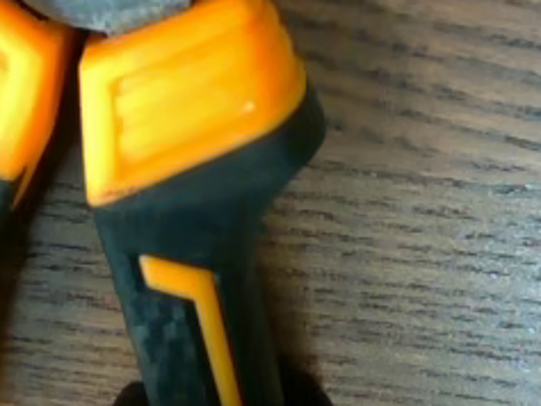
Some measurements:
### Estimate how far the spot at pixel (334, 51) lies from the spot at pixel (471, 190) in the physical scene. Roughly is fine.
about 2 cm

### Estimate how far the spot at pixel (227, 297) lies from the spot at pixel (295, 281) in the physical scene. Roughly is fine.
about 2 cm

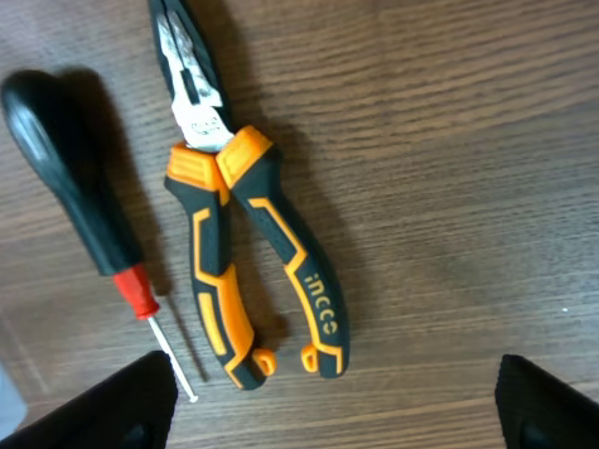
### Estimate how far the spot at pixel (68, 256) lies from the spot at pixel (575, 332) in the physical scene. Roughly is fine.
about 22 cm

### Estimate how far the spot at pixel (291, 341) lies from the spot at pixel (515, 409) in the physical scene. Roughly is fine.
about 11 cm

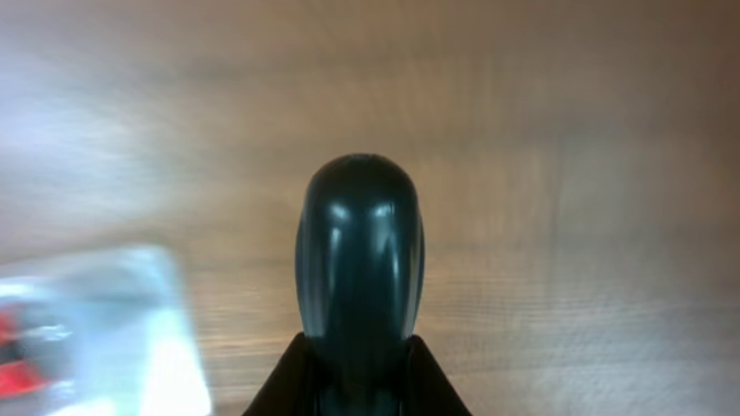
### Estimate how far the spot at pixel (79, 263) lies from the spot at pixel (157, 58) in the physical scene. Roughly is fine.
about 9 cm

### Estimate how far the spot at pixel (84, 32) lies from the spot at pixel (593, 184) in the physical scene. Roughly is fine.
about 21 cm

